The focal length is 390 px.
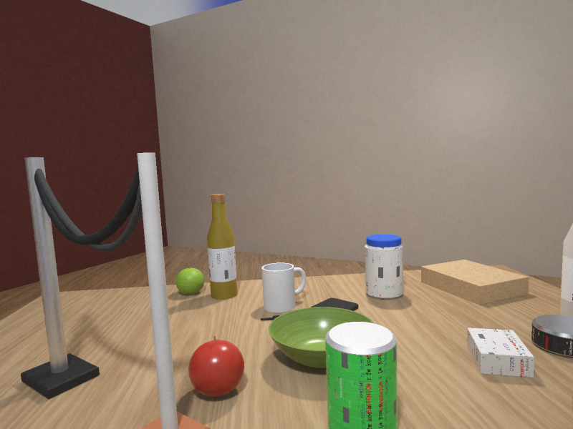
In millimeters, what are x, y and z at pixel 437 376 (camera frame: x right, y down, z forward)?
(204, 218, 529)

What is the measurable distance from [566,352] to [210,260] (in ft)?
2.14

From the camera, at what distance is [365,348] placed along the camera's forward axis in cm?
38.3

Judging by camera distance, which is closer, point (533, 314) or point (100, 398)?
point (100, 398)

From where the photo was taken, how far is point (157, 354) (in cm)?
40.1

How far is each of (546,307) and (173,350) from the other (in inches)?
27.04

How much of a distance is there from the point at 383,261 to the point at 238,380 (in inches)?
16.75

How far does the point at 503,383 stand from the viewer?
19.91 inches

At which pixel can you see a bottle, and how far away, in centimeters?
(221, 252), 85.8 centimeters

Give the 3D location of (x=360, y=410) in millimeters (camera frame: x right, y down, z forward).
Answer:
(73, 194, 388)

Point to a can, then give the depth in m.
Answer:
[361,377], 0.383 m

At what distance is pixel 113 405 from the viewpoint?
1.618ft

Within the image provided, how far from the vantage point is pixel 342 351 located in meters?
0.39

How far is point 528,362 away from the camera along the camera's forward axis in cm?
51.4

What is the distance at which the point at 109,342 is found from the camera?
675 mm

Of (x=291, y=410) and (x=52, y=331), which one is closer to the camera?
(x=291, y=410)

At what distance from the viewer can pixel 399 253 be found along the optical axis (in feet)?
2.68

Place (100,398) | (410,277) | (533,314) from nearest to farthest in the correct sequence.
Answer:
(100,398), (533,314), (410,277)

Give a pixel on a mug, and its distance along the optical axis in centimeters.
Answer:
(280,287), 77.6 centimeters

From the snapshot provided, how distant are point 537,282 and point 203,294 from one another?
764 millimetres

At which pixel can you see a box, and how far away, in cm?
(475, 281), 80.1 cm
